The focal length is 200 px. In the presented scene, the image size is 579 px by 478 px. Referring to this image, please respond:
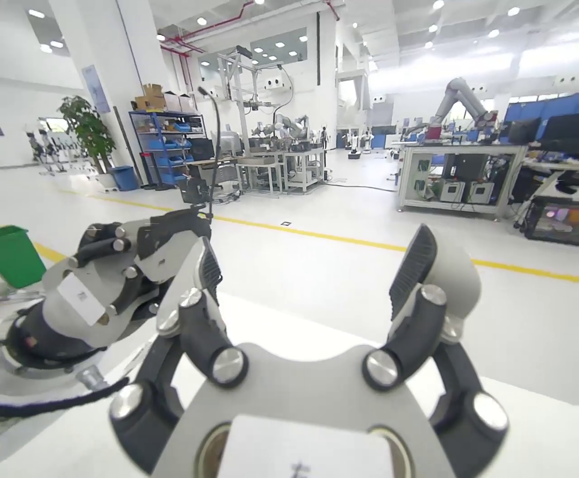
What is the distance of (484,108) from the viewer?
2531 millimetres

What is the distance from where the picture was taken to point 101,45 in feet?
12.75

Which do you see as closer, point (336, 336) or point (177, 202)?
point (336, 336)

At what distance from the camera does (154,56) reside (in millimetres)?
4639

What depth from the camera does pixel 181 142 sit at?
492.5 cm

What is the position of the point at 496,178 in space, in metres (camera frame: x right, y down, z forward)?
(2.455, -0.588, 2.609)

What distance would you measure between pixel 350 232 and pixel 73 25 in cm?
641.4

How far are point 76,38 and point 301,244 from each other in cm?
604.7

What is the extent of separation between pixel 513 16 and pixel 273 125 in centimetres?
688.9

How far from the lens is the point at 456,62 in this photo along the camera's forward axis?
226.01 inches

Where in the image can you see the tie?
[218,135]

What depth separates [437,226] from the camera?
254.9 centimetres

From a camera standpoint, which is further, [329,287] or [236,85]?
[236,85]

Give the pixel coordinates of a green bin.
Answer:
(15, 258)

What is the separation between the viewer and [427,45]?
577.8cm

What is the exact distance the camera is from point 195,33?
629.0 centimetres

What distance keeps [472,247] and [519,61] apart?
22.378 ft

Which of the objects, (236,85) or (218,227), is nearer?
(218,227)

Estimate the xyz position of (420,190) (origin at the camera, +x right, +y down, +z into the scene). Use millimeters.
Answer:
(1650, -479, 2930)
